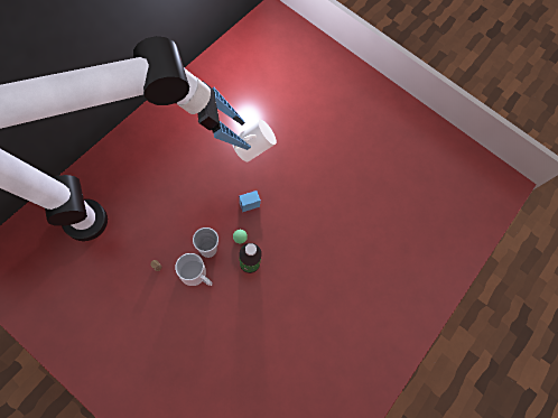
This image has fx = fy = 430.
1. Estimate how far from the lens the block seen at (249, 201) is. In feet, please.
4.3 ft.
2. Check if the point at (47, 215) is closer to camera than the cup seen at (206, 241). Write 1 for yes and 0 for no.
1
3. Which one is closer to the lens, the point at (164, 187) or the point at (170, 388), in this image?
The point at (170, 388).
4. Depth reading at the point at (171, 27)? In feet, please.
4.6 ft.
